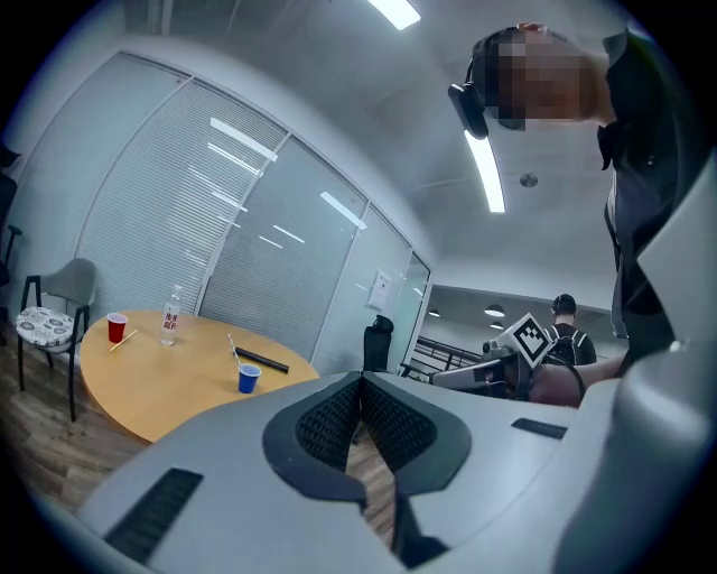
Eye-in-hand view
Prompt: In the actual world, the spot at [509, 359] is how far from the toppled blue cup at [249, 379]? (in cm) Just the number.
Response: 62.9

Prompt: What's the depth of the spot at [467, 258] in this frame? (in cm) Just the number.
Response: 286.7

Prompt: What's the distance from my viewpoint to the spot at [357, 394]? (in cm) Just the number.
Response: 10.2

Prompt: Tell me which of the spot at [226, 336] and the toppled blue cup at [249, 379] sits nearer to the lens.
Response: toppled blue cup at [249, 379]

Prompt: How far from the spot at [357, 394] is the spot at [255, 321]? (in cm) Just the number.
Response: 141.0

